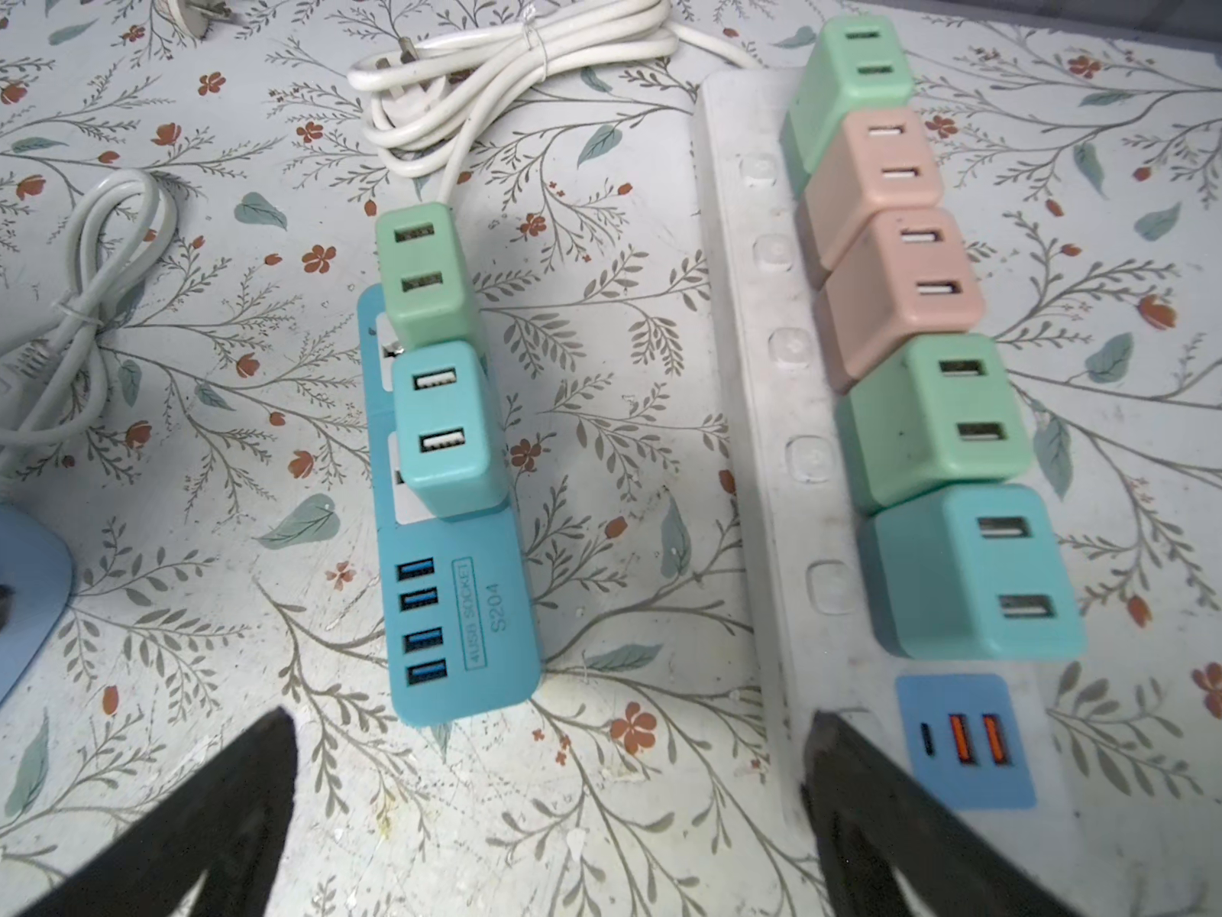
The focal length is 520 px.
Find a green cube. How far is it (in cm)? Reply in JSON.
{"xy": [932, 428], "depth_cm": 14.0}
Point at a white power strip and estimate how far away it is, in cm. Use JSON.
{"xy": [825, 660], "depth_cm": 16.4}
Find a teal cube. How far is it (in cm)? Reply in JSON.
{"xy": [968, 581], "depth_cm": 12.7}
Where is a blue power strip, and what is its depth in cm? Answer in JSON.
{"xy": [458, 603], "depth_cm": 17.4}
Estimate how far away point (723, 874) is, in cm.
17.1
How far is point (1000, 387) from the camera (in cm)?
14.2
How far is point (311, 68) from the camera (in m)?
0.30
